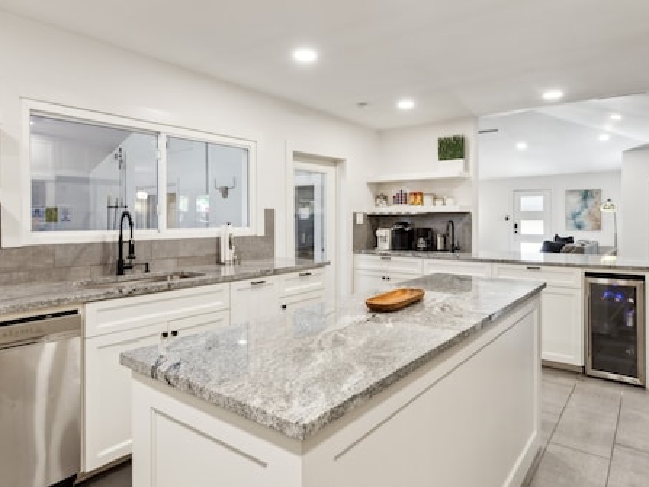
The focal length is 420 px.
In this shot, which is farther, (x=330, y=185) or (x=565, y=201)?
(x=565, y=201)

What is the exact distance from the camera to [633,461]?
2.43 metres

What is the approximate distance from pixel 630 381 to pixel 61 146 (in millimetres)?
4559

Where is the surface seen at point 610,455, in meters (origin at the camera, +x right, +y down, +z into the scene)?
(1.63, 1.20, 2.50)

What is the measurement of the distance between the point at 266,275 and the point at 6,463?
171 cm

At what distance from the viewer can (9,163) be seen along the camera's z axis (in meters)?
2.27

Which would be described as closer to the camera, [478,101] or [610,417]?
[610,417]

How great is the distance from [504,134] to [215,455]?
25.4 ft

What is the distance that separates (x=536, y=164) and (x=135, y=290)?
398 inches

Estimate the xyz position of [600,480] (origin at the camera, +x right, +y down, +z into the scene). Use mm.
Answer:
(1424, 1217, 2263)

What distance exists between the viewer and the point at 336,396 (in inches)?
36.9

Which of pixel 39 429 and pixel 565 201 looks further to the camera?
pixel 565 201

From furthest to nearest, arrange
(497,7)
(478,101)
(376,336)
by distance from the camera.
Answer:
(478,101)
(497,7)
(376,336)

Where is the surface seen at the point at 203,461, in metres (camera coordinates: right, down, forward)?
(-0.29, 0.52, 1.05)

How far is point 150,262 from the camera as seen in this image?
2.96 m

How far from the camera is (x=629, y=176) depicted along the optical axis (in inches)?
341

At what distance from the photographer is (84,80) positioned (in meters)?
2.56

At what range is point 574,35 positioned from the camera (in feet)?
8.33

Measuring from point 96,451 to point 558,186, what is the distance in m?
11.7

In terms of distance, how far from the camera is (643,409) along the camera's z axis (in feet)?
10.1

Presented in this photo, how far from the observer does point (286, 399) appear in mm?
925

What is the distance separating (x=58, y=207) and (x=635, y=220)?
9969mm

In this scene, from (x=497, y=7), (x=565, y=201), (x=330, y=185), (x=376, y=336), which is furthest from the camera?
(x=565, y=201)
